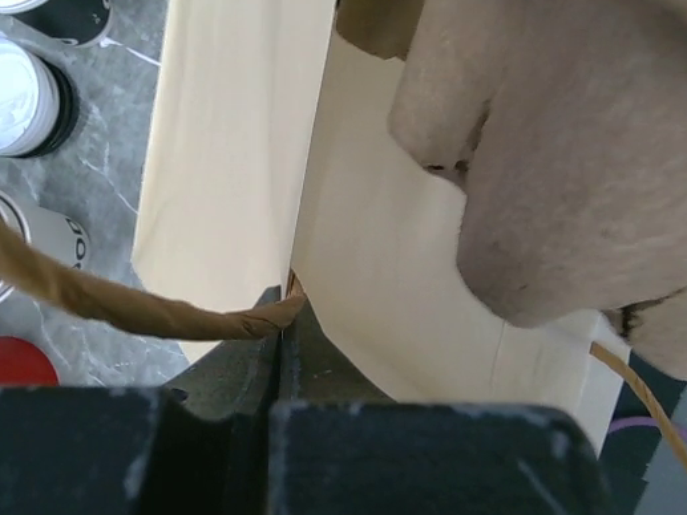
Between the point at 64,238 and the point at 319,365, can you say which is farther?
the point at 64,238

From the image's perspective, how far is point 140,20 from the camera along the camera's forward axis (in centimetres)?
45.0

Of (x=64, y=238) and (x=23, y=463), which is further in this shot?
(x=64, y=238)

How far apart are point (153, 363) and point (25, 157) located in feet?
0.696

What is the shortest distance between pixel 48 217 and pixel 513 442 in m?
0.427

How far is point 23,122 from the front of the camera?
405 mm

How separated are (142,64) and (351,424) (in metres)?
0.490

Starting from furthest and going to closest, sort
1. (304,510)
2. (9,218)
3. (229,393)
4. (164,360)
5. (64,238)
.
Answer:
(164,360)
(64,238)
(9,218)
(229,393)
(304,510)

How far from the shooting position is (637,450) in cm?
43.3

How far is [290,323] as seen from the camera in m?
0.114

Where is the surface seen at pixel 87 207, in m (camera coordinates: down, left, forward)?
(-0.045, 0.230, 0.451)

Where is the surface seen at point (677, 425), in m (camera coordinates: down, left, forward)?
(0.134, -0.265, 0.433)

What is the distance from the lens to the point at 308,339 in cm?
10.5

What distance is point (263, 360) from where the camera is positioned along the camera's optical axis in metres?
0.093

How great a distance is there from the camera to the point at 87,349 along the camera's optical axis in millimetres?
450

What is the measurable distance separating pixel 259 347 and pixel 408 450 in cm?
7.1

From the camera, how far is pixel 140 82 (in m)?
0.450

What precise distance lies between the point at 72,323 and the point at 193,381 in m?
0.432

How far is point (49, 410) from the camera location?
1.28 inches

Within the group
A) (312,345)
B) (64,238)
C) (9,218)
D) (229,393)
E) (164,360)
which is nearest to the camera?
(229,393)

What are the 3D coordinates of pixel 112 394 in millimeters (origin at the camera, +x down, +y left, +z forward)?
(9, 15, 33)

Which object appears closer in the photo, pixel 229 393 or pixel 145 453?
pixel 145 453
